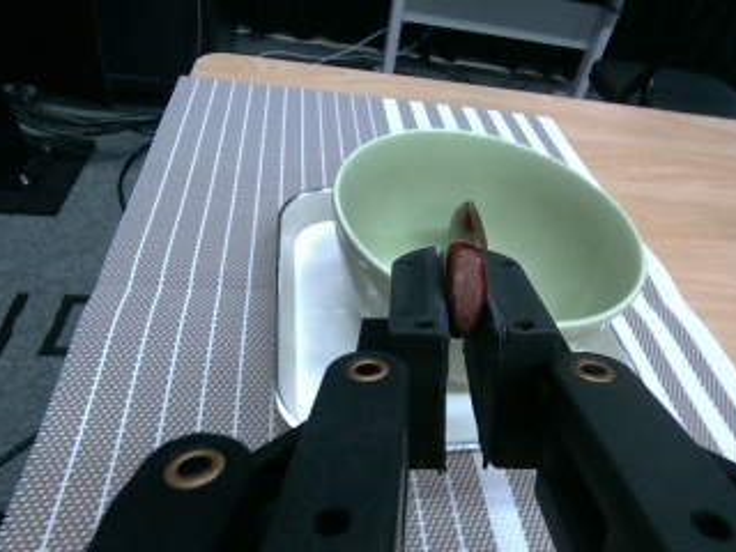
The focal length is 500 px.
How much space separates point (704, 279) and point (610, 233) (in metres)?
0.14

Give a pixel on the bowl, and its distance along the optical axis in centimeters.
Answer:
[560,217], 22.7 centimeters

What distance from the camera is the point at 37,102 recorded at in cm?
137.0

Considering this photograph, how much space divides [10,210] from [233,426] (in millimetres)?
1216

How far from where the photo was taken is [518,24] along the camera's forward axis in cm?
170.9

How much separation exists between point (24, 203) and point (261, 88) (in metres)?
1.02

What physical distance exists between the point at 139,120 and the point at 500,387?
4.911 ft

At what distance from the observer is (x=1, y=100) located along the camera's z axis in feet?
3.69

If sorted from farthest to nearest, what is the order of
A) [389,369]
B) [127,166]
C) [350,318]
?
1. [127,166]
2. [350,318]
3. [389,369]

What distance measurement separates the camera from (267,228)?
270 mm

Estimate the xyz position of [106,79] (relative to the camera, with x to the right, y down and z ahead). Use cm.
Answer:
(-69.6, -52.7, 138.5)

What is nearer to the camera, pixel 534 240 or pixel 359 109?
pixel 534 240

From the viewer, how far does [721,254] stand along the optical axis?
0.31m

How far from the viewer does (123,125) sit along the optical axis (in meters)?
1.35

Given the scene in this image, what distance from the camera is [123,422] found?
18.4 cm

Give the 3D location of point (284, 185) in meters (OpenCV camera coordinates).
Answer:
(-0.049, -0.054, 0.302)

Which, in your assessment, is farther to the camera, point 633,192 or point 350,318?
point 633,192

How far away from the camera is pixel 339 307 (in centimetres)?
23.3
